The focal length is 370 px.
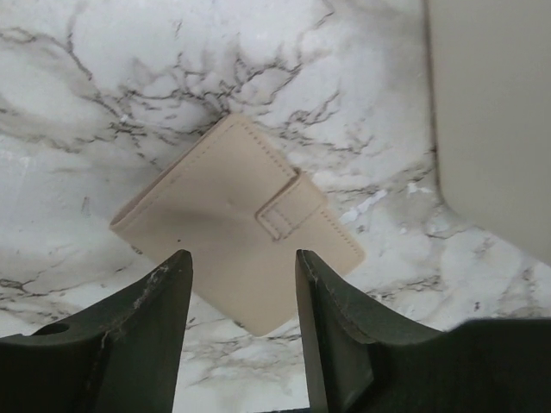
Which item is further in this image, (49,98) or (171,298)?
(49,98)

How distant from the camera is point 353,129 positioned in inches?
7.61

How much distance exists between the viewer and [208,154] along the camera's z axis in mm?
165

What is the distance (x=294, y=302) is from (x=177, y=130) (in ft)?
0.354

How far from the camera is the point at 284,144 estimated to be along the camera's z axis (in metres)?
0.184

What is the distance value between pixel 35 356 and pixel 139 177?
0.133 meters

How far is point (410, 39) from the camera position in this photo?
0.603 feet

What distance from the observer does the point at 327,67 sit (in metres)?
0.176

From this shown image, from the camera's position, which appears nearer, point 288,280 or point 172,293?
point 172,293

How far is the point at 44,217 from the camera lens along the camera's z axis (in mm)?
161

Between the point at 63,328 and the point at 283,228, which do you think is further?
the point at 283,228

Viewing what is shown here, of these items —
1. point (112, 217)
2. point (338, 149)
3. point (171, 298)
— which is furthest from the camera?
point (338, 149)

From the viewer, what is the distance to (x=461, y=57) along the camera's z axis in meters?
0.166

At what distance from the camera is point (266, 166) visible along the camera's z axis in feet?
0.570

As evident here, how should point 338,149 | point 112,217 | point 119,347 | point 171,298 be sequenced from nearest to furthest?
point 119,347
point 171,298
point 112,217
point 338,149

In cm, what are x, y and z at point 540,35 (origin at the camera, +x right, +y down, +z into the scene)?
(9.0, -5.8, 13.0)

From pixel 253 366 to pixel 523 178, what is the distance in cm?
18.3

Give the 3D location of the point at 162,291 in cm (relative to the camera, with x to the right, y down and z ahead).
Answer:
(-3.0, 2.2, 9.7)

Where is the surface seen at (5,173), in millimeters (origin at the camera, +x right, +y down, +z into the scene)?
(-112, -14, 150)

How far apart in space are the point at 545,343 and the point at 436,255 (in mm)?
232

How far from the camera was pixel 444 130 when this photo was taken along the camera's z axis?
19.4 centimetres

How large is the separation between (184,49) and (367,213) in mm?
131

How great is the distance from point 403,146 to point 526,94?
7.0 centimetres
